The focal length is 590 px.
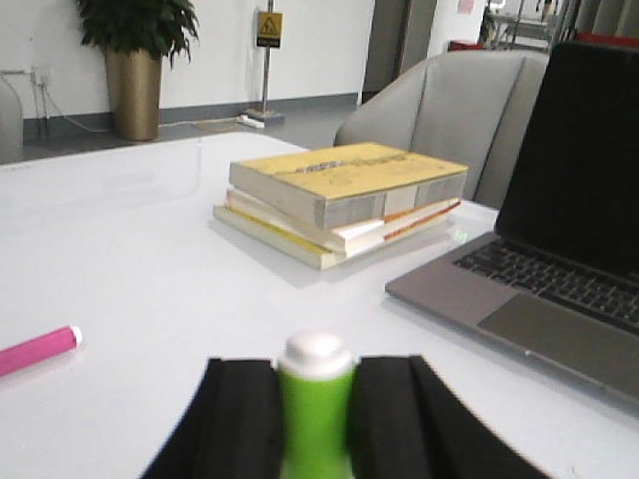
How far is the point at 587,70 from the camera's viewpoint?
56.5cm

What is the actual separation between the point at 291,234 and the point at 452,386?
0.216 metres

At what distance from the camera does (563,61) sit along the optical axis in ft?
1.893

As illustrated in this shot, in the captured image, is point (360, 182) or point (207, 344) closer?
point (207, 344)

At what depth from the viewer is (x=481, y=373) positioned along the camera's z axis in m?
0.413

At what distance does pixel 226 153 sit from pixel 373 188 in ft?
1.155

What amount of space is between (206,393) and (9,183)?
2.064 feet

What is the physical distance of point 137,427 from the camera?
328 millimetres

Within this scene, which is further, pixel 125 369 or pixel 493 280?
pixel 493 280

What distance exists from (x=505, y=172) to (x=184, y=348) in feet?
2.442

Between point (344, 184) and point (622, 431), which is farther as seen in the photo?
point (344, 184)

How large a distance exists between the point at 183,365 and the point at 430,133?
75.4 cm

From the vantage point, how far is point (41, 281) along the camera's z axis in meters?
0.459

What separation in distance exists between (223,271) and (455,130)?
639mm

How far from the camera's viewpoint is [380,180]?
1.852 feet

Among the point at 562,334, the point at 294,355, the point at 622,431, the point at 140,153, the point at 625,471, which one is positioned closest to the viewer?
the point at 294,355

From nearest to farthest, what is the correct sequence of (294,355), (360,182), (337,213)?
(294,355) → (337,213) → (360,182)

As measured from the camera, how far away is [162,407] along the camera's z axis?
1.132 feet

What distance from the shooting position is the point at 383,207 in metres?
0.554

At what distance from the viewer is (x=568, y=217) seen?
0.590 metres

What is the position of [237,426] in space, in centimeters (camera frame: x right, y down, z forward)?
(-1.3, 2.9, 9.1)

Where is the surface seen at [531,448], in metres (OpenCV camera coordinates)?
(0.123, 0.121, 0.351)

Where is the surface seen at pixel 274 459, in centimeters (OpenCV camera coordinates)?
(-0.7, 3.2, 8.6)
